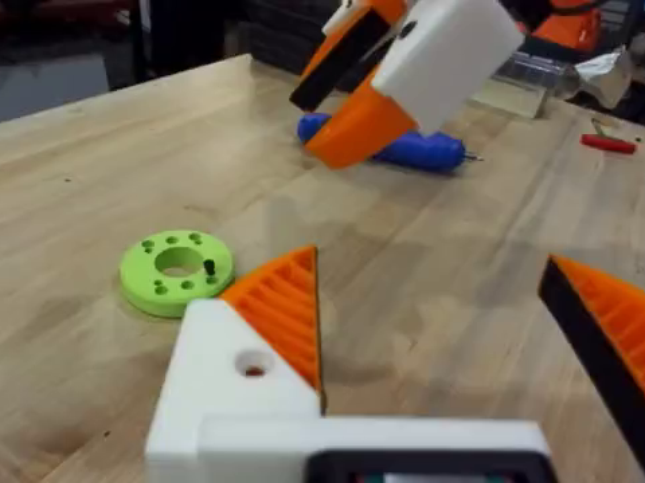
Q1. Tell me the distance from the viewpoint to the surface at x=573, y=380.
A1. 378mm

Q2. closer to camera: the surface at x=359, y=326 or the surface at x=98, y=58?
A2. The surface at x=359, y=326

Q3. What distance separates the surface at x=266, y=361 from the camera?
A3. 116mm

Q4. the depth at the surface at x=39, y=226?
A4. 435mm

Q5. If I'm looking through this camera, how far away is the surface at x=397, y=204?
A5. 545mm

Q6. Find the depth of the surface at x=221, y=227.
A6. 470mm

